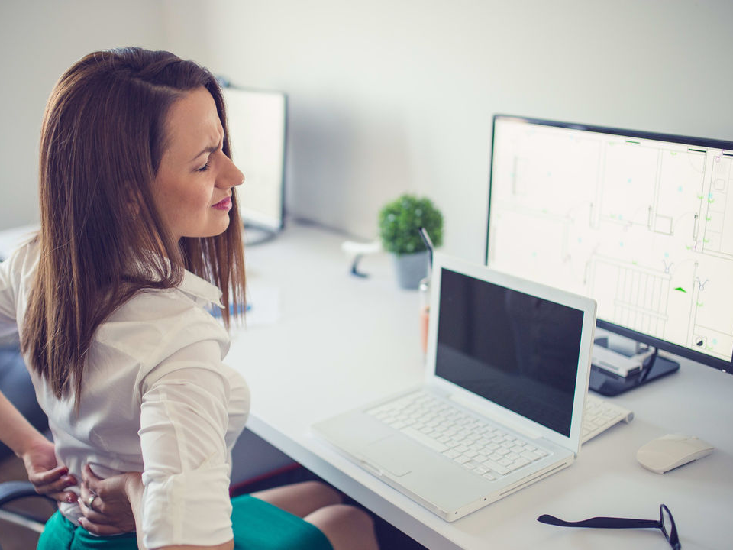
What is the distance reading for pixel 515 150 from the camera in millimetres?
1331

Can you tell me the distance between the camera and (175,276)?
2.91ft

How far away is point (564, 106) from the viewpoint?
147cm

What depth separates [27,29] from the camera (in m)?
2.23

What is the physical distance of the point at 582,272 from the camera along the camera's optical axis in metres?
1.27

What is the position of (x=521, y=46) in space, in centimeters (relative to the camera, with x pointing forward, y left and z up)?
(151, -32, 47)

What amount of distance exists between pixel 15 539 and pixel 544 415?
1389 millimetres

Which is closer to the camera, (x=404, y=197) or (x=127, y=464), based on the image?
(x=127, y=464)

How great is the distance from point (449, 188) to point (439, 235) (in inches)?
6.3

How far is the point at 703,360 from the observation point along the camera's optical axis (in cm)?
112

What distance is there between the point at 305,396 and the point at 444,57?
0.88 m

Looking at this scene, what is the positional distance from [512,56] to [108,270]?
1025mm

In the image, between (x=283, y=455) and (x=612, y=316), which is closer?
(x=612, y=316)

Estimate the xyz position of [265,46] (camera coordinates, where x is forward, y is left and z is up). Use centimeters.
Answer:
(214, 30, 68)

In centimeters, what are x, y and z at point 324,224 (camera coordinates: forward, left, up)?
(216, 13, 15)

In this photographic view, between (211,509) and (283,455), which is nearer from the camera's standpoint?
(211,509)

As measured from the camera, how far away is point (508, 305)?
1084 millimetres

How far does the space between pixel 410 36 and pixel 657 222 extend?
0.84 m

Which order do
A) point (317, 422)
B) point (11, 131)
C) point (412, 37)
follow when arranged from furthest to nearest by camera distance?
point (11, 131), point (412, 37), point (317, 422)

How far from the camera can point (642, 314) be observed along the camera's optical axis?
120 cm

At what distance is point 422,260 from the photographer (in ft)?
5.40

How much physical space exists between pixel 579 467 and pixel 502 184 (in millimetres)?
558

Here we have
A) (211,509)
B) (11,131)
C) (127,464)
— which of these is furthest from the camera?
(11,131)
